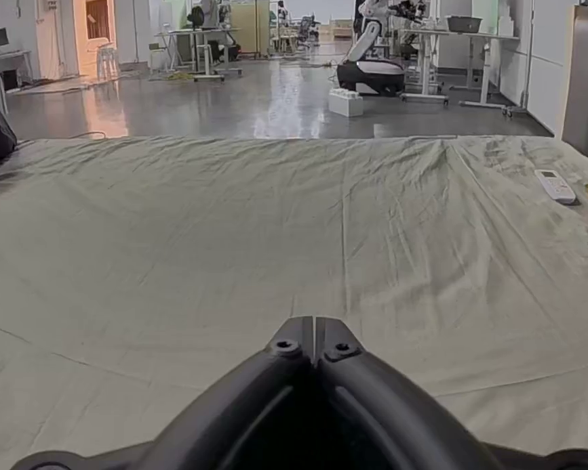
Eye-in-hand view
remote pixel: (x=552, y=185)
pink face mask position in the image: no pink face mask in this image
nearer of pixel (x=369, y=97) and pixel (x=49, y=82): pixel (x=369, y=97)
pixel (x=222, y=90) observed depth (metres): 4.60
